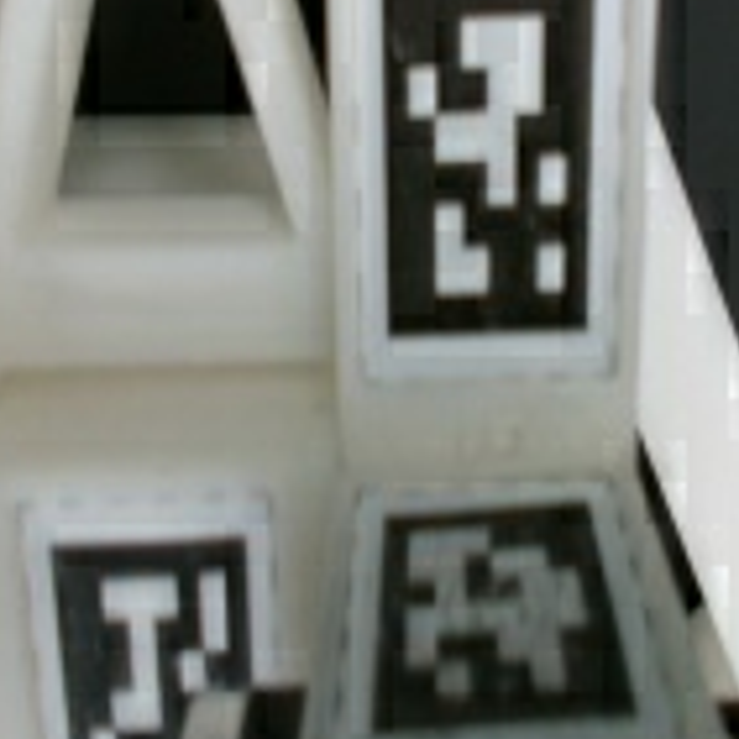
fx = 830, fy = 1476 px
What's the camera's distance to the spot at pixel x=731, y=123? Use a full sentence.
Relative to the camera, the spot at pixel x=731, y=123 sits at a depth of 0.169 m.
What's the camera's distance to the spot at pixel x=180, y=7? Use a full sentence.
Relative to the camera, the spot at pixel x=180, y=7 sits at a depth of 0.169 m.
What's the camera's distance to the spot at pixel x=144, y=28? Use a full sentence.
Relative to the camera, the spot at pixel x=144, y=28 sits at a depth of 0.170 m.
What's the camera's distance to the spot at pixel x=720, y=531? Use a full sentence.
Relative to the camera, the spot at pixel x=720, y=531 sits at a depth of 0.158 m.
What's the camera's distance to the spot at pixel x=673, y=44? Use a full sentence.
Relative to the camera, the spot at pixel x=673, y=44 sits at a depth of 0.166 m.
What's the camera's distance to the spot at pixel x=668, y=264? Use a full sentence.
Relative to the camera, the spot at pixel x=668, y=264 sits at a depth of 0.148 m.
